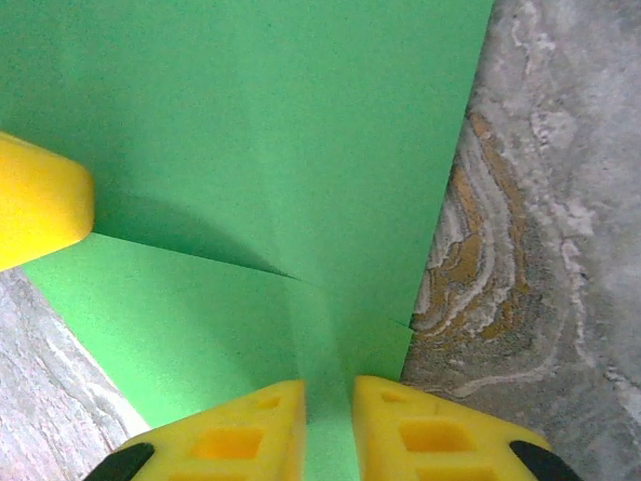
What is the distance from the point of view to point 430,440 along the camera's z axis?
0.235 feet

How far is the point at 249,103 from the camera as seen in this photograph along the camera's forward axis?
0.089m

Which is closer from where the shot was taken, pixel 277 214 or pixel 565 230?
pixel 565 230

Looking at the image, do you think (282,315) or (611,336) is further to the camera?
(282,315)

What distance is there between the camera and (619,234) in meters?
0.067

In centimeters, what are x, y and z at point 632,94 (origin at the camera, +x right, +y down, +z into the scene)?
(4.7, -2.2, 6.3)

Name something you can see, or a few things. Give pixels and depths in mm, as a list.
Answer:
- paper (326, 411): 97 mm

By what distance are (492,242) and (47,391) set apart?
15.6 centimetres

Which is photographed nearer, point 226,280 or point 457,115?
point 457,115

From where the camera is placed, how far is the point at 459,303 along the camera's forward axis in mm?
81

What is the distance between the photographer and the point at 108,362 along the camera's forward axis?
12.4cm

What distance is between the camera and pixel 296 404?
0.078m

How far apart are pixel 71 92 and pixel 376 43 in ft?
0.267

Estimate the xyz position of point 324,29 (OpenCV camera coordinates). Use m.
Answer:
(0.001, -0.040, 0.079)

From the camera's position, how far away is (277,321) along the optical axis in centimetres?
9.7

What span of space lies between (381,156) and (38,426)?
0.162 m

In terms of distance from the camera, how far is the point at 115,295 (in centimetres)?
11.5

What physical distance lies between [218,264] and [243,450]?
0.138 feet
